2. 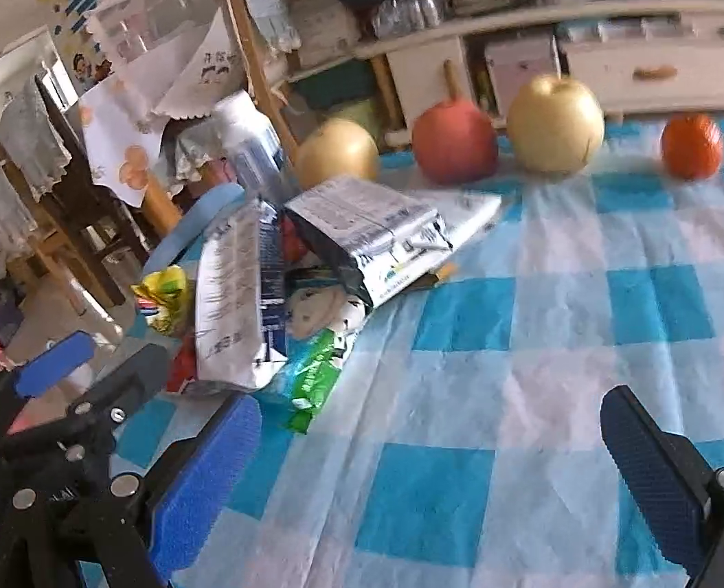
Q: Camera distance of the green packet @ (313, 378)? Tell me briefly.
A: Roughly 218 millimeters.
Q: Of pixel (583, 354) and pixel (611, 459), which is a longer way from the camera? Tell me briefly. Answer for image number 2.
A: It would be pixel (583, 354).
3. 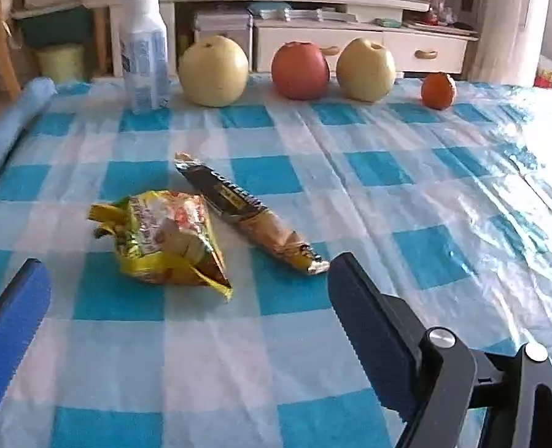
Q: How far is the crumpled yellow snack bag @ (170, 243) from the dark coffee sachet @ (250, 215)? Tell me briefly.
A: Roughly 74 millimeters in a straight line.
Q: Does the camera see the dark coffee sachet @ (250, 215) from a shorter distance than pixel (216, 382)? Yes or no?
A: No
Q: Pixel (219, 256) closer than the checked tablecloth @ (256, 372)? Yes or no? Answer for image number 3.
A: No
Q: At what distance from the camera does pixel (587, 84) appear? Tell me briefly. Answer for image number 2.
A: Looks like 1021 millimeters.
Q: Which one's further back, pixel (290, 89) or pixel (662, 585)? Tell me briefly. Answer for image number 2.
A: Pixel (290, 89) is the farther one.
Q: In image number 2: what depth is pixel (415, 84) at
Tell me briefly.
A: 1235 millimeters from the camera.
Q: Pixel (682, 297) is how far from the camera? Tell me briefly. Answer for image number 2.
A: It's 182 millimeters away.
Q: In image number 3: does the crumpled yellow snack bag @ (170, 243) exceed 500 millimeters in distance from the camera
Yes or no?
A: No
